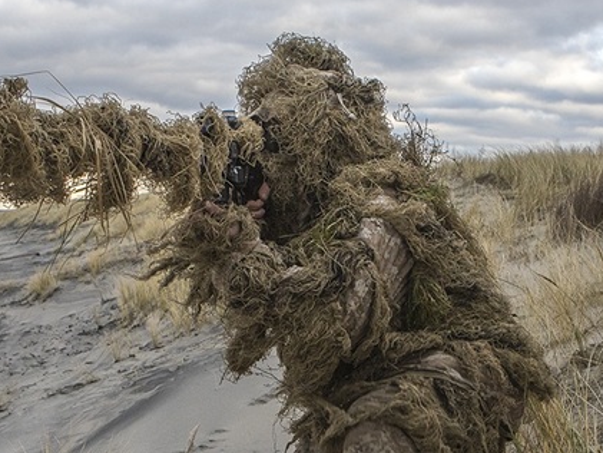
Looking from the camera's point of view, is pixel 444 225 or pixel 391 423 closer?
pixel 391 423

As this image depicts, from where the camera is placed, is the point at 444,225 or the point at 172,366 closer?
the point at 444,225

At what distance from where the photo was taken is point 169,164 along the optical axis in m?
3.06

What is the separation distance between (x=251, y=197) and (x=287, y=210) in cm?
19

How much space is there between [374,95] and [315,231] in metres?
1.06

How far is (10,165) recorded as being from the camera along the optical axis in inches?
105

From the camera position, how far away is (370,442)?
10.0ft

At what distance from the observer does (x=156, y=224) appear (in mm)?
16446

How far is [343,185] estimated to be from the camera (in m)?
3.64

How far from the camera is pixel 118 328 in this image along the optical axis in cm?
1092

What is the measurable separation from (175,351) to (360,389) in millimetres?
6040

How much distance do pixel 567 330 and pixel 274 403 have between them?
2.25 m

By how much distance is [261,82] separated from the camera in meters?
4.37

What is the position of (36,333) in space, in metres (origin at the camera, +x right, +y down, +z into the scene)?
(-3.35, 1.35, 12.02)

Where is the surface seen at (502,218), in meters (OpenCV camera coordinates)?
(2.30, -0.09, 10.49)

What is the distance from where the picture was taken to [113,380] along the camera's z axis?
884cm

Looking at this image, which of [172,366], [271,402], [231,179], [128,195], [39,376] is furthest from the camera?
[39,376]

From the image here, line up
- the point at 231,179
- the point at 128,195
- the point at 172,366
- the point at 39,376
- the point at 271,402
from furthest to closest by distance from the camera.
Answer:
the point at 39,376
the point at 172,366
the point at 271,402
the point at 231,179
the point at 128,195

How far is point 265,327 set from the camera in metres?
3.20

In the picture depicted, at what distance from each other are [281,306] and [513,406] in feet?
3.17

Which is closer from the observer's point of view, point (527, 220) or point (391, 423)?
point (391, 423)

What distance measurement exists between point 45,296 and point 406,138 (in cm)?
1046

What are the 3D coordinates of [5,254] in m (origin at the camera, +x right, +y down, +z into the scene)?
(-6.18, 0.59, 19.90)
